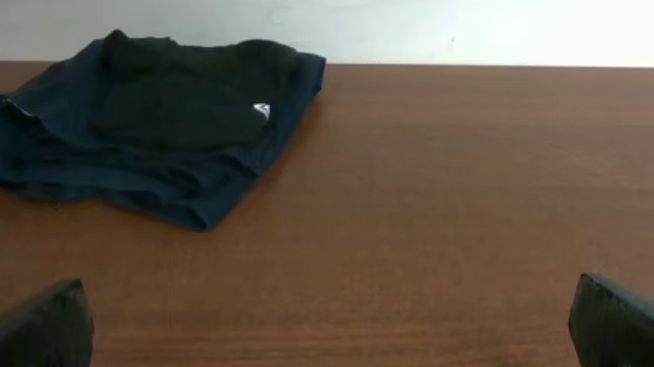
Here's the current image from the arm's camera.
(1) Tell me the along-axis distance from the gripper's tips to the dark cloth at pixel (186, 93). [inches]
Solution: 13.0 inches along the approach axis.
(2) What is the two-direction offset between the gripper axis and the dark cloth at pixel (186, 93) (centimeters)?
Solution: Move the gripper 13.0 centimeters to the left and 9.2 centimeters down.
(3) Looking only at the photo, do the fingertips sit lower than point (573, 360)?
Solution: No.
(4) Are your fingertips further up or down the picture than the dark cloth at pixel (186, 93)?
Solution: In the picture, the fingertips appear further down.
